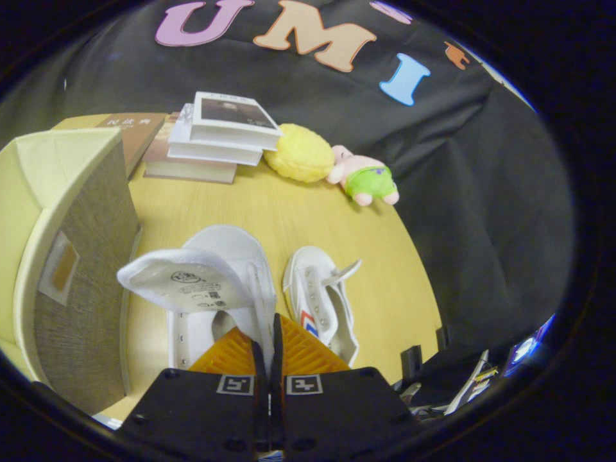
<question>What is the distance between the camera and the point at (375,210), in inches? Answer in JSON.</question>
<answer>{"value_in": 22.8}</answer>
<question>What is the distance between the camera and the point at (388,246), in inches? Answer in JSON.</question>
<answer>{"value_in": 19.8}</answer>
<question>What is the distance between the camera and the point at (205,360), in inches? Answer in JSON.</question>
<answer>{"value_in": 2.9}</answer>
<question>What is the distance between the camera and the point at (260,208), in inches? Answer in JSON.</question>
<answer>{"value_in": 14.6}</answer>
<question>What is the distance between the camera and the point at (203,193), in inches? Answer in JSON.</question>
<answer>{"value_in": 12.9}</answer>
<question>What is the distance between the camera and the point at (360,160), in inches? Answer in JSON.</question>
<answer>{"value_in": 21.1}</answer>
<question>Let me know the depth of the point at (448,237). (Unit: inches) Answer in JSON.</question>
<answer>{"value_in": 32.8}</answer>
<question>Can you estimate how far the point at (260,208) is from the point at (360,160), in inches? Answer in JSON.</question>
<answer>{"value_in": 13.1}</answer>
